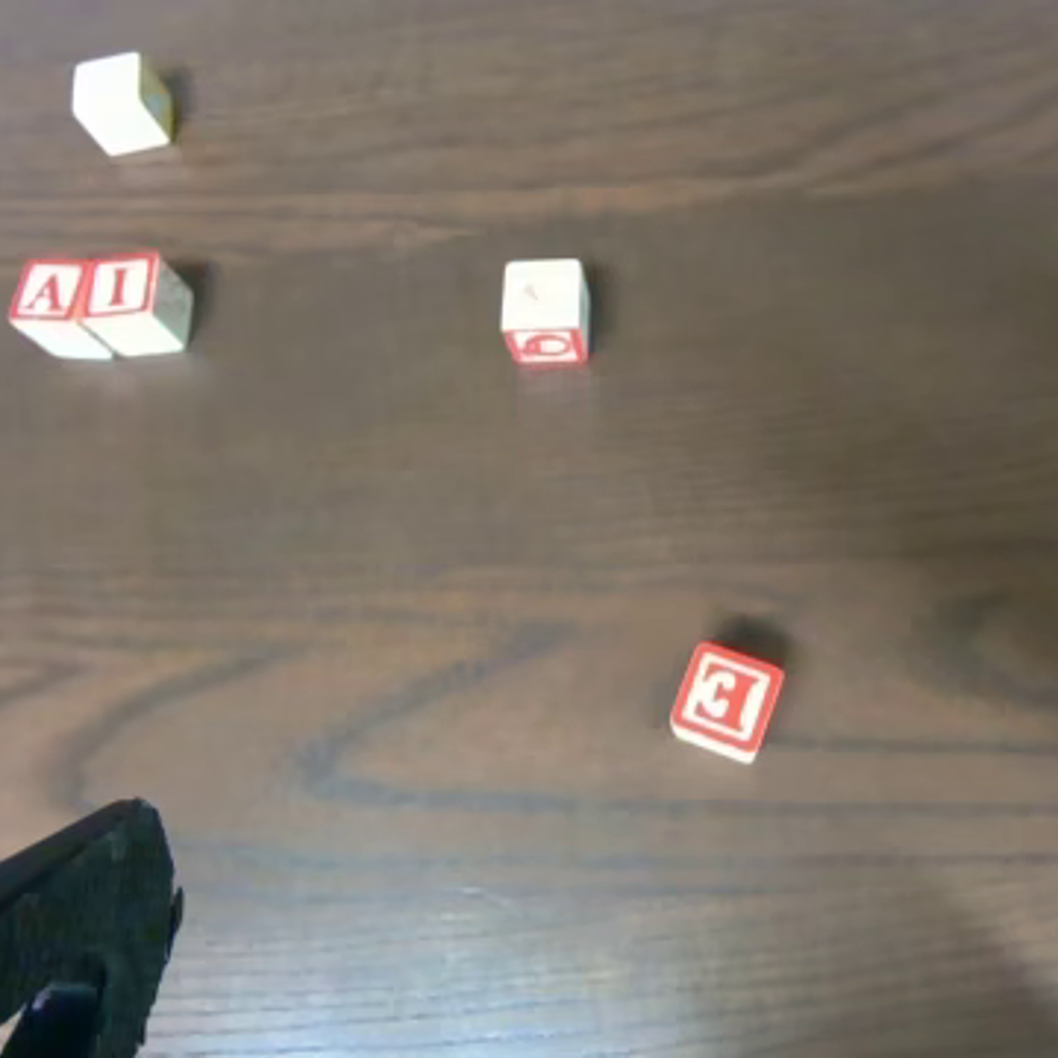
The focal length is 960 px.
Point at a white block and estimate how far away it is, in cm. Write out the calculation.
Position in the image: (121, 101)
Endpoints: (74, 114), (169, 93)
Size in pixels = sqrt((169 - 74)^2 + (114 - 93)^2) = 97 px
Physical size: about 4.2 cm
Depth = focal length * physical size / size in pixels = 960 * 4.2 / 97 = 41.6 cm
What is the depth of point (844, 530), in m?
0.36
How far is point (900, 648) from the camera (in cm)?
34.2
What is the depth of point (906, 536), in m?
0.35
